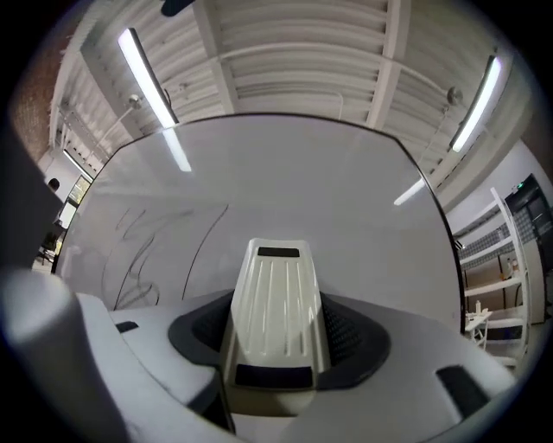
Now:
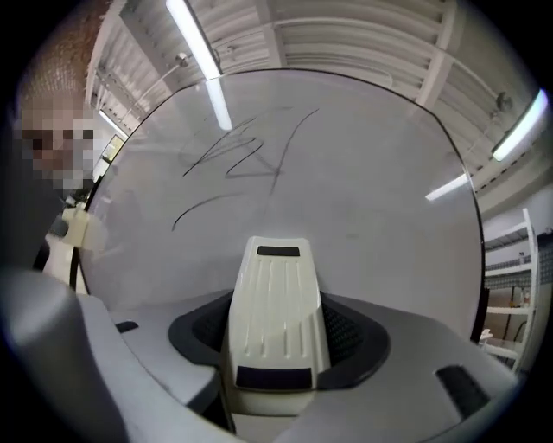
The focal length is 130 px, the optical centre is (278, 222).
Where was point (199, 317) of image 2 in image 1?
on the gripper
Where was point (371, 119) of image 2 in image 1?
[305, 206]
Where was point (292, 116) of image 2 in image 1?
[189, 234]
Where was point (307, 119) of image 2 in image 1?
[205, 240]
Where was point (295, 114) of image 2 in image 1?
[193, 229]
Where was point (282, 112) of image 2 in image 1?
[180, 223]
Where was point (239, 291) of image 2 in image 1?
on the gripper
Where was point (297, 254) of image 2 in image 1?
on the gripper
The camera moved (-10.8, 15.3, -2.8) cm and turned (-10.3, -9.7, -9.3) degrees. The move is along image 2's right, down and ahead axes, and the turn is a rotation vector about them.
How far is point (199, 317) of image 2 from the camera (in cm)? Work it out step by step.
Same point in image 1: it moves with the camera, so can't triangulate
Depth by eye ≈ 5.5 cm
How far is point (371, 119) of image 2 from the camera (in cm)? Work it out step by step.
Same point in image 1: (305, 206)
Lens distortion: too large to triangulate
Depth by eye ≈ 17.7 cm
